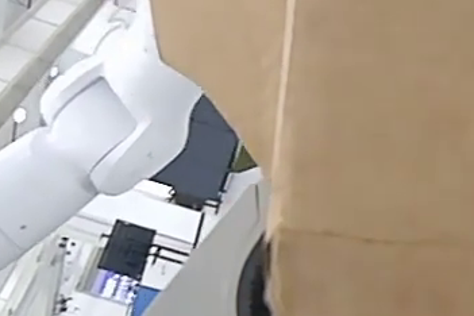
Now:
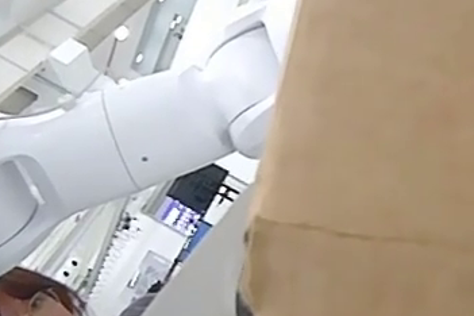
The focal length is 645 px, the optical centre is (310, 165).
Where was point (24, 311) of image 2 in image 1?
out of view
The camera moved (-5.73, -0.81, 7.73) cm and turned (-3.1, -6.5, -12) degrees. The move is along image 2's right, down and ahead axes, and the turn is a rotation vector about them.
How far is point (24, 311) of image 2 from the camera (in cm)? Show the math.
Same point in image 1: out of view, so can't triangulate
Depth by eye ≈ 100.1 cm
